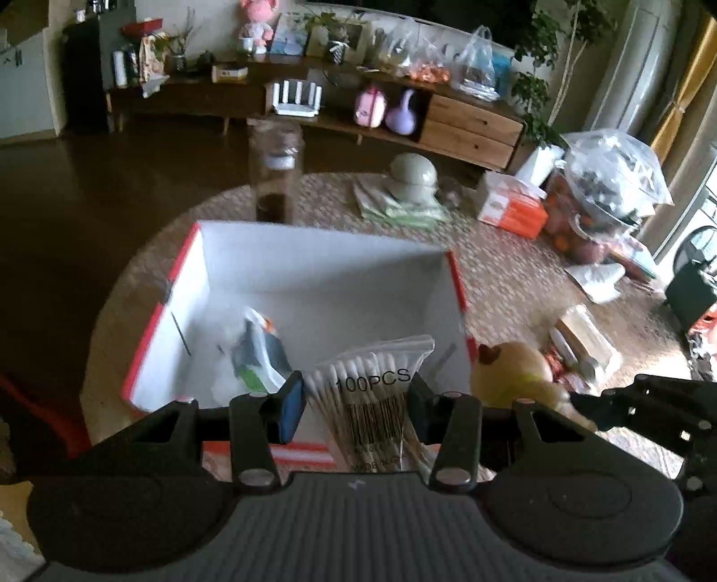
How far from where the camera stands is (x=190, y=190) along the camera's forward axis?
1.38 m

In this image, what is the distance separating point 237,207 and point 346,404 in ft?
1.55

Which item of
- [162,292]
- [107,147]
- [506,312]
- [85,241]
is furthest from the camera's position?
[107,147]

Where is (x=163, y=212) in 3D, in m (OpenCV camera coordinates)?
(-0.842, -0.376, 1.271)

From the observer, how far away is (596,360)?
404 mm

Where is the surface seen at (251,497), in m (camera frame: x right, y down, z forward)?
(-0.019, 0.038, 0.053)

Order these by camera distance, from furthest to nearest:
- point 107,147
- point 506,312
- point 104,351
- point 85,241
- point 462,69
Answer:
point 107,147, point 462,69, point 85,241, point 506,312, point 104,351

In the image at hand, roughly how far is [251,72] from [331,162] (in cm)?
72.8

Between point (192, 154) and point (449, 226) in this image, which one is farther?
point (192, 154)

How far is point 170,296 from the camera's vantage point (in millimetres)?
269

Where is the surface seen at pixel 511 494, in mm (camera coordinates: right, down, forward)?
(29, 37, 50)

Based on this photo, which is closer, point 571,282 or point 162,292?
point 162,292

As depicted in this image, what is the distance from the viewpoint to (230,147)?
166.0cm

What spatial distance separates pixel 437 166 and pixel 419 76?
1.695ft

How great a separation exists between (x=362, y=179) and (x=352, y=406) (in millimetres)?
549

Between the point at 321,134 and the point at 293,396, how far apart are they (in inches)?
78.01

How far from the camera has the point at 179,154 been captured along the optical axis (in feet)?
5.13

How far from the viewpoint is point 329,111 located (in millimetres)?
1734

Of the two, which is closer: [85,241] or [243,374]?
[243,374]

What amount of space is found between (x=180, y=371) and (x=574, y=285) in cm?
65.4

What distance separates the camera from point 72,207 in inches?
47.56

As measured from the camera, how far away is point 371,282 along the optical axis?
39.5 cm

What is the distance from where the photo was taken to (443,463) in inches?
2.52
